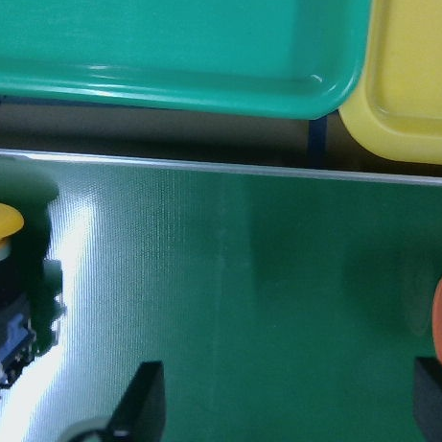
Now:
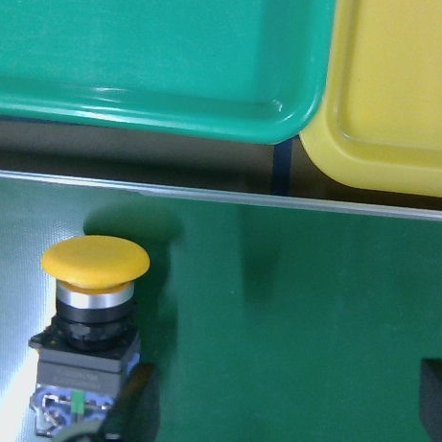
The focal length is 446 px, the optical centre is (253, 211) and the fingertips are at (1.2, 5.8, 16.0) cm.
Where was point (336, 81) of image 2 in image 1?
[372, 57]
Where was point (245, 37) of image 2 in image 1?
[282, 15]
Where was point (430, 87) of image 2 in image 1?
out of view
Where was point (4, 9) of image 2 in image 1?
out of view
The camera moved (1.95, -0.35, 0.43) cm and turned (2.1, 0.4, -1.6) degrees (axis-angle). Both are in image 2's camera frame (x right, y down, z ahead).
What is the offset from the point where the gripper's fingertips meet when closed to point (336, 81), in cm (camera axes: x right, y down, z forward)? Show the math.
In image 1: (372, 57)
Lens distortion: small
Without the rotation = (372, 57) rotated by (-2.1, -0.4, 1.6) degrees = (371, 79)
Disparity in x = 371 - 336 = 35 px
Pixels from centre = 371 - 253 = 118 px
Depth = (focal length * move right - pixels from centre * move ahead) / disparity = (446 * 1.95 - 118 * 0.43) / 35 = (869.7 - 50.74) / 35 = 818.96 / 35 = 23.4 cm
Right of the camera = (x - centre x) * depth / focal length = (336 - 253) * 23.4 / 446 = 4.4 cm
Down from the camera = (y - centre y) * depth / focal length = (81 - 211) * 23.4 / 446 = -6.8 cm
From the fingertips = (right, down, depth) - fingertips = (4.4, -6.8, 23.4) - (1.2, 5.8, 16.0) = (3.2, -12.6, 7.4) cm
Would closing now pinch that exact spot? no
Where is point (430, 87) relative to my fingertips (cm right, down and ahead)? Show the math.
In image 1: out of view, so can't triangulate
Depth by eye: about 24.3 cm
Right of the camera = (x - centre x) * depth / focal length = (430 - 253) * 24.3 / 446 = 9.6 cm
Down from the camera = (y - centre y) * depth / focal length = (87 - 211) * 24.3 / 446 = -6.8 cm
From the fingertips = (right, down, depth) - fingertips = (9.6, -6.8, 24.3) - (1.2, 5.8, 16.0) = (8.4, -12.6, 8.3) cm
Would closing now pinch that exact spot? no
